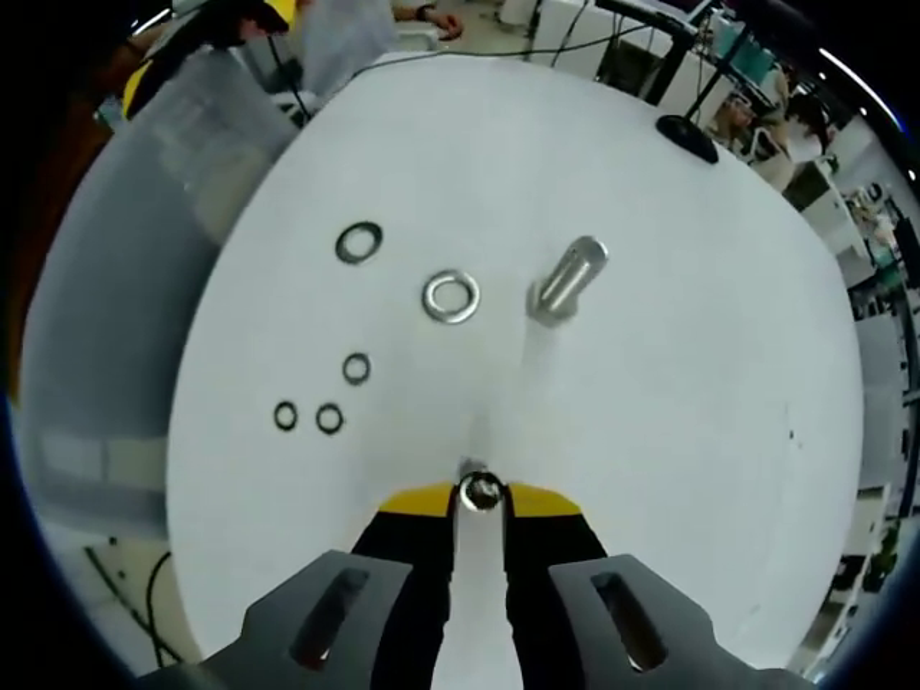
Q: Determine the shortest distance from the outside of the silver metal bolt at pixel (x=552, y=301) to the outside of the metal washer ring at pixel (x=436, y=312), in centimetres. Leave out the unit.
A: 3
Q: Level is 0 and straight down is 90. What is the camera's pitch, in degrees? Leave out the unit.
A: 74
